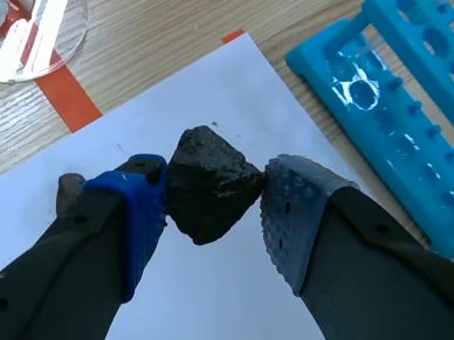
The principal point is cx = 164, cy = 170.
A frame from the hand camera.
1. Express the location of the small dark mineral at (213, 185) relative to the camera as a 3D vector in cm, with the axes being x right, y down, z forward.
(1.4, 0.4, 12.9)
